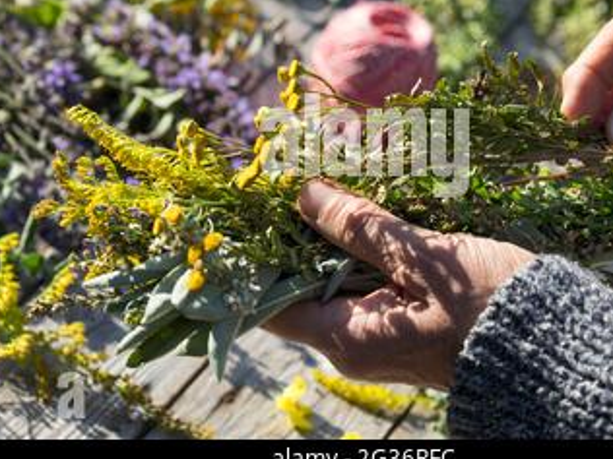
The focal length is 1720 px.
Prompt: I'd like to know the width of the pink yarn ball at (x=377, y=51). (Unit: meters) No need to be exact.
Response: about 0.09 meters

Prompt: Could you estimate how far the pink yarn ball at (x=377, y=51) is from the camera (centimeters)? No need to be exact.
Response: about 118 centimeters

